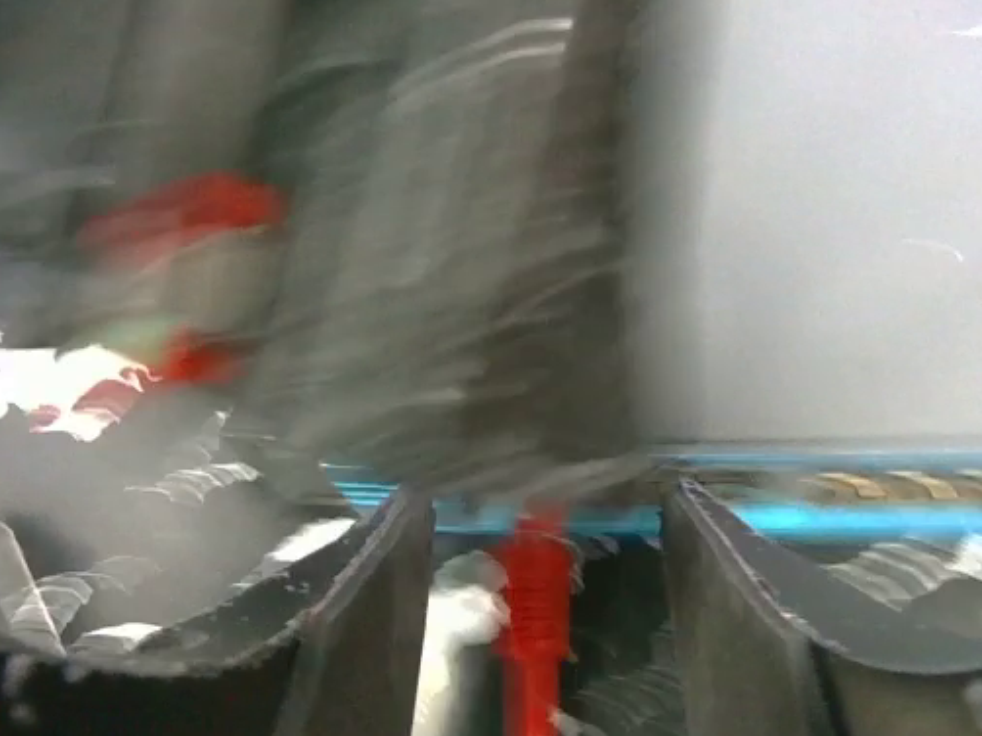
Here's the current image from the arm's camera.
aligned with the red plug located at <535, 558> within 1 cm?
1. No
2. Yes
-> 1
